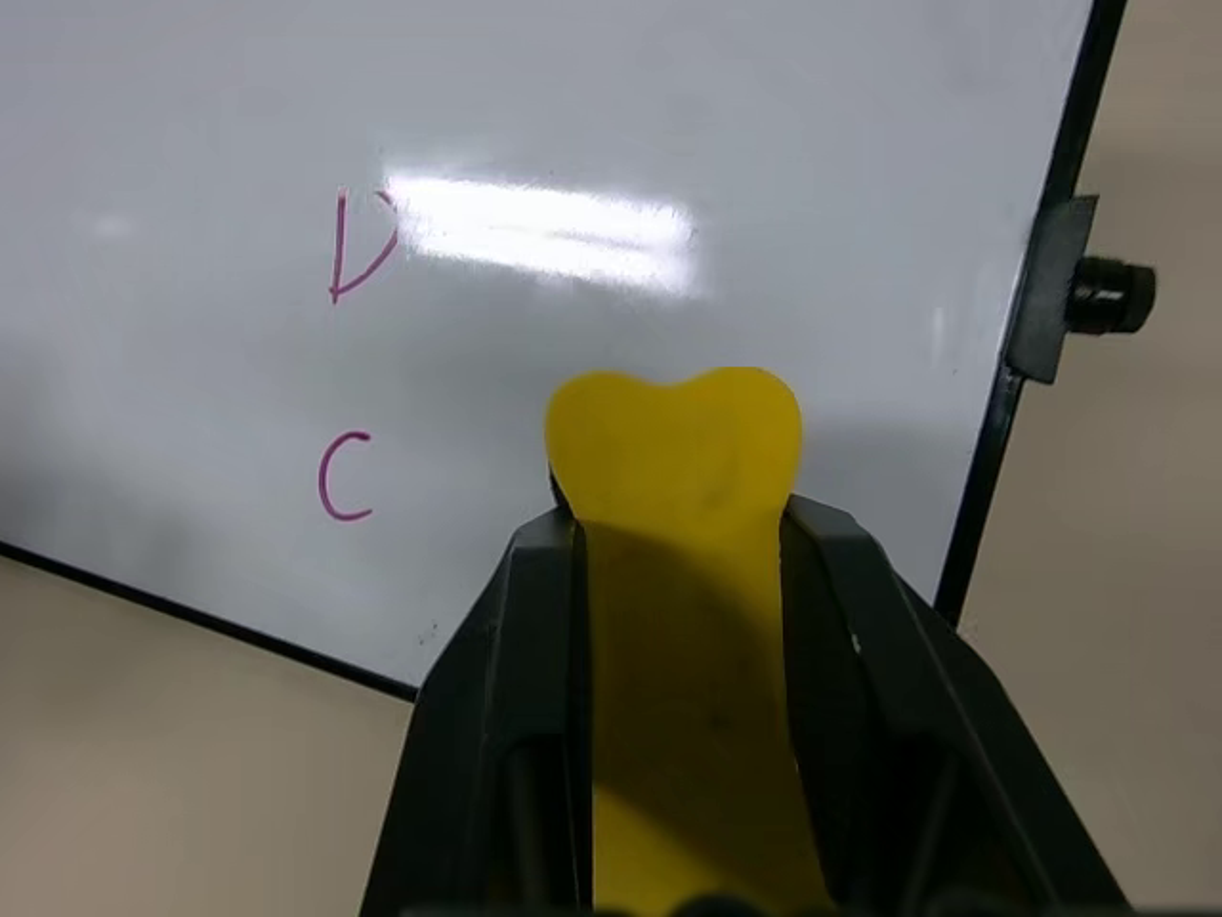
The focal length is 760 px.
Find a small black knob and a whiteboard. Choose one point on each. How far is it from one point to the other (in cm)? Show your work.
Small black knob: pixel (1114, 291), depth: about 13.1 cm
Whiteboard: pixel (673, 190), depth: about 16.6 cm
Gap in the image plane: about 8.0 cm
Depth gap = 16.6 - 13.1 = 3.5 cm
Straight-line distance = sqrt(gap in the image plane^2 + depth gap^2) = sqrt(8.0^2 + 3.5^2) = 8.7 cm
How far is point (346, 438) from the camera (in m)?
0.197
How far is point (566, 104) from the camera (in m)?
0.169
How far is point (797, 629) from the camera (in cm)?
8.6
